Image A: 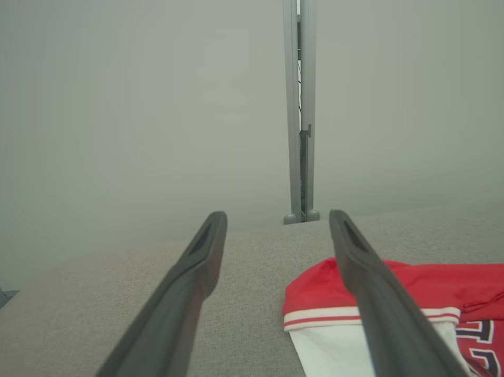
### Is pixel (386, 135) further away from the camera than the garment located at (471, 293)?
yes

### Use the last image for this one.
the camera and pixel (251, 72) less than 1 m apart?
yes

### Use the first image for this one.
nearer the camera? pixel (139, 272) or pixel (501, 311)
pixel (501, 311)

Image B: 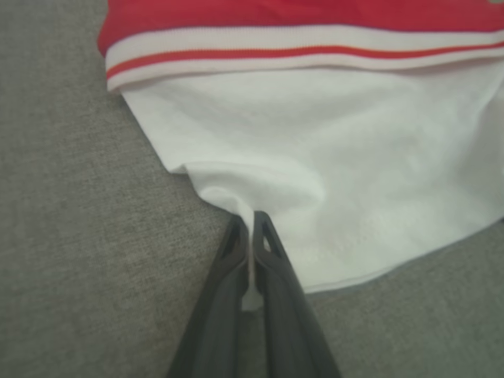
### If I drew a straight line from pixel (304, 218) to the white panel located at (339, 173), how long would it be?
approximately 0.027 m

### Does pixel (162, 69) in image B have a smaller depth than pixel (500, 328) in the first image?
yes

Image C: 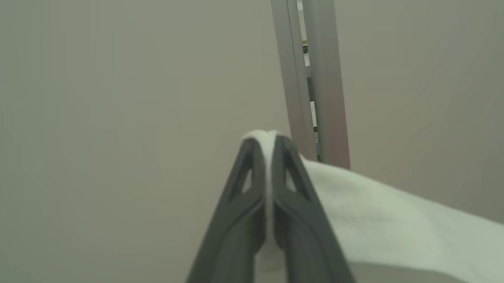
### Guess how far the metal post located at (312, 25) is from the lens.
approximately 0.421 m

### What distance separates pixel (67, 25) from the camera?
approximately 0.364 m

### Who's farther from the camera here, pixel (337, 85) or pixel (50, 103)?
pixel (337, 85)

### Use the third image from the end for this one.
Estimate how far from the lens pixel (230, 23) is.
approximately 0.594 m

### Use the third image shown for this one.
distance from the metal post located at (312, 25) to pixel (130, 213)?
approximately 0.313 m

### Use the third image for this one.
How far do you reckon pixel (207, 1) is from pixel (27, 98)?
approximately 0.215 m

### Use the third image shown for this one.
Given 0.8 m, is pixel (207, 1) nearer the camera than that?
yes

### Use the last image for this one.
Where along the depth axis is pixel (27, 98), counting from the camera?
approximately 0.374 m

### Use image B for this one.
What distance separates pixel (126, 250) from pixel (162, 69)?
approximately 0.066 m

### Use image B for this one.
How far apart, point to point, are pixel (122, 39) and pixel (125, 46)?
approximately 0.003 m

